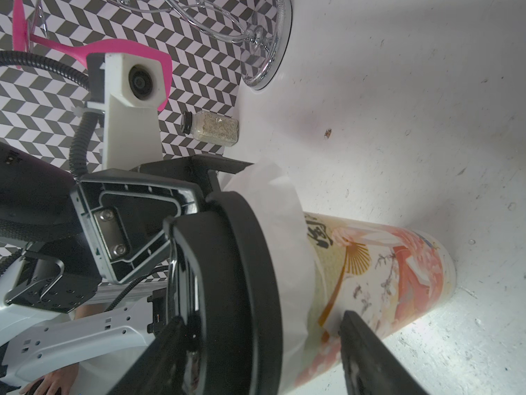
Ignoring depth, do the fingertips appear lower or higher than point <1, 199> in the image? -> In the image, the fingertips appear lower than point <1, 199>.
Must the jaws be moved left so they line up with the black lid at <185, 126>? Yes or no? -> yes
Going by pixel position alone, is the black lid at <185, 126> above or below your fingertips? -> In the picture, the black lid at <185, 126> is above the fingertips.
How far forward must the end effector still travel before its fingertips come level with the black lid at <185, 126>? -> The black lid at <185, 126>: 15.4 inches.
